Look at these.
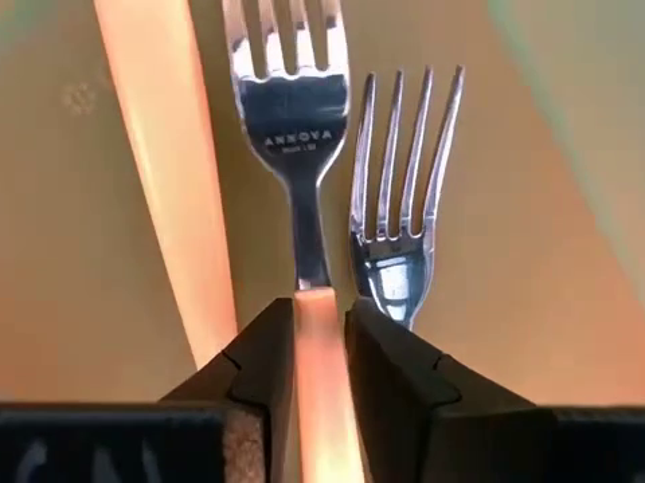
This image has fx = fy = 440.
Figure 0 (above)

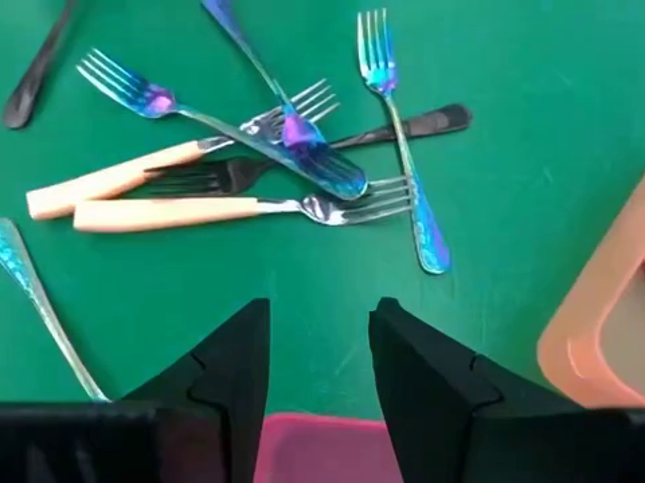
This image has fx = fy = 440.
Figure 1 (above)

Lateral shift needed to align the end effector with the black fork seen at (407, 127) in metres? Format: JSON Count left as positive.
{"left_m": -0.072}
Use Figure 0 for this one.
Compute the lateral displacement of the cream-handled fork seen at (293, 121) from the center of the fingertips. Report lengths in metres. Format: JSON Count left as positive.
{"left_m": 0.007}
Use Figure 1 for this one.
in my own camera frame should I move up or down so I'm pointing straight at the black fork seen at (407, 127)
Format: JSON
{"result": "up"}
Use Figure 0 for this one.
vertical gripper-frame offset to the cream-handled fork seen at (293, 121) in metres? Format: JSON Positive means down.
{"down_m": -0.047}
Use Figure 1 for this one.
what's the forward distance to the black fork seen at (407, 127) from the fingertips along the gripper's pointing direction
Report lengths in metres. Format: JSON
{"result_m": 0.194}
